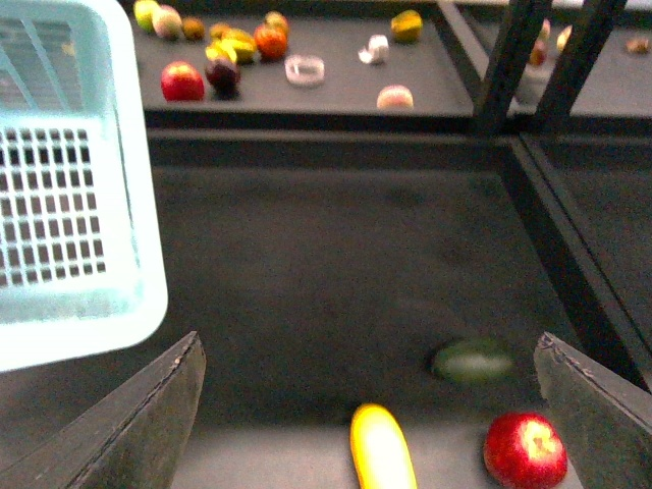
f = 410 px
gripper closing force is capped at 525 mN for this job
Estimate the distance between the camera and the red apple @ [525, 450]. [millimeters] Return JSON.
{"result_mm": 396}
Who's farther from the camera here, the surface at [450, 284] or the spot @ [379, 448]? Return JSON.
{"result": "surface at [450, 284]"}
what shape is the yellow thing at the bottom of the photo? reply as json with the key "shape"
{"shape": "elongated"}
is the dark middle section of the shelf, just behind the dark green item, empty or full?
empty
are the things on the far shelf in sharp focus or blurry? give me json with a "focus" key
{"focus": "blurry"}
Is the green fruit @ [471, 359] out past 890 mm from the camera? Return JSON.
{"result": false}
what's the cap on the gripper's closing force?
525 mN
